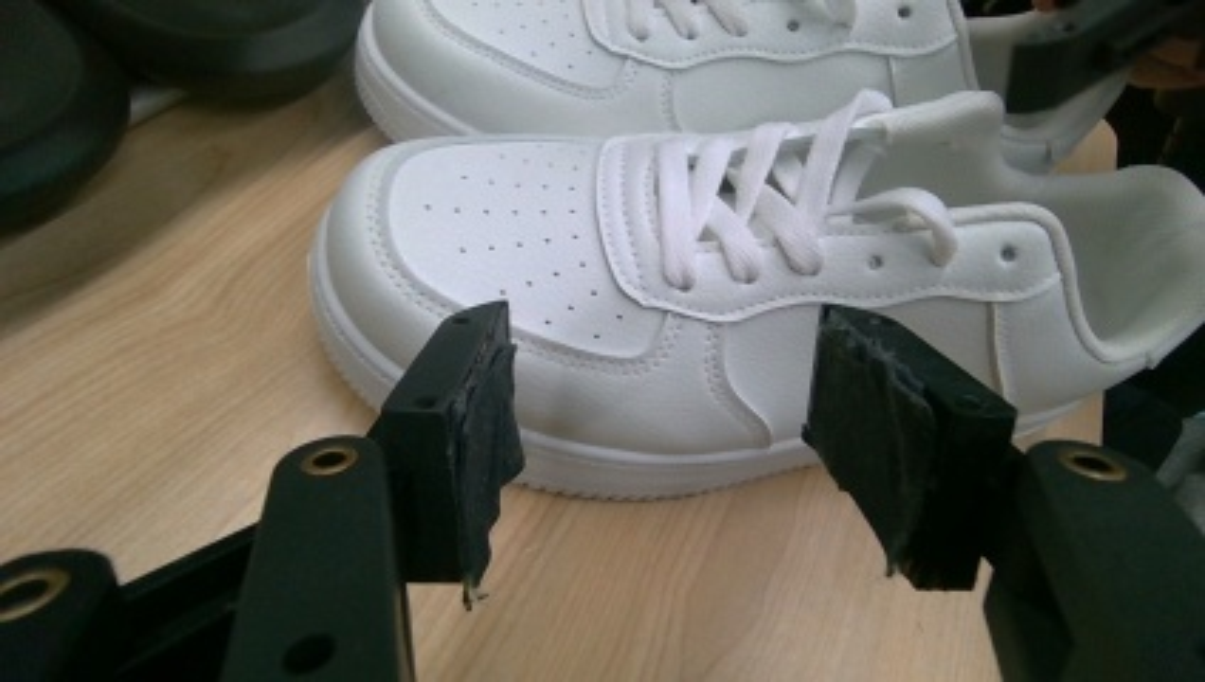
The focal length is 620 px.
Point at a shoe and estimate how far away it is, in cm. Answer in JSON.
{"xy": [666, 245], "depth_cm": 15.5}
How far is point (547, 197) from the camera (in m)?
0.162
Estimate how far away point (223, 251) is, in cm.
19.5
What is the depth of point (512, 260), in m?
0.155
